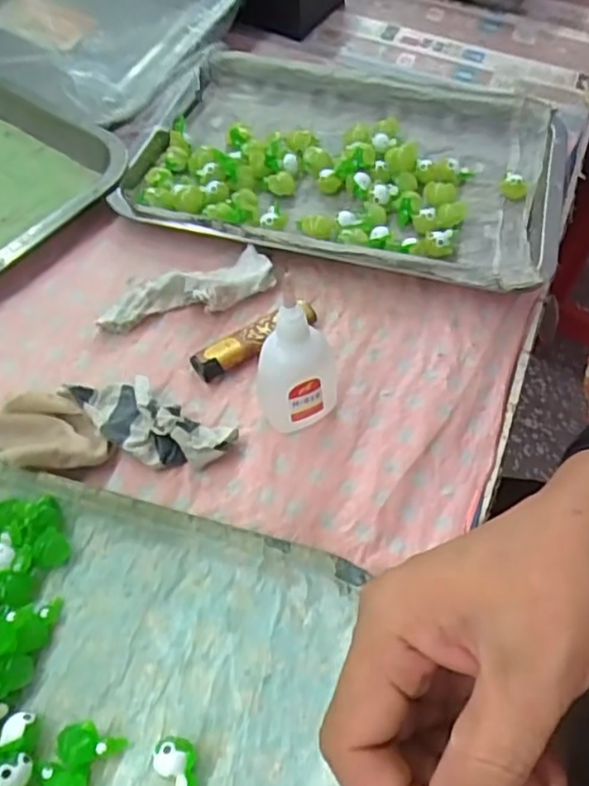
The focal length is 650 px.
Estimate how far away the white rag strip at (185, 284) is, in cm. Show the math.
Edge pixels: (96, 324), (273, 265)
Real size ≈ 11.7 cm
Apparent size = √((273 - 96)² + (324 - 265)²) = 187 px
Depth = focal length × real size / apparent size = 650 × 11.7 / 187 = 40.7 cm
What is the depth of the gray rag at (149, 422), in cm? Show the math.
Edge pixels: (66, 384), (210, 463)
Real size ≈ 8.9 cm
Apparent size = √((210 - 66)² + (463 - 384)²) = 164 px
Depth = focal length × real size / apparent size = 650 × 8.9 / 164 = 35.3 cm
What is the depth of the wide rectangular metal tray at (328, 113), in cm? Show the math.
Edge pixels: (145, 140), (566, 216)
Real size ≈ 31.1 cm
Apparent size = √((566 - 145)² + (216 - 140)²) = 428 px
Depth = focal length × real size / apparent size = 650 × 31.1 / 428 = 47.2 cm
